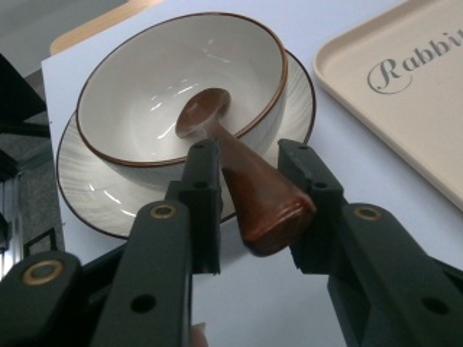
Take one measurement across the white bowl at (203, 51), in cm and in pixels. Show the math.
Actual size ≈ 11.1 cm
Edge pixels: (80, 132), (287, 62)
Apparent size = √((287 - 80)² + (132 - 62)²) = 219 px
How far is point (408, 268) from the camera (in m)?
0.06
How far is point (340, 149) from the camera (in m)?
0.20
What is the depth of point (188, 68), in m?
0.21
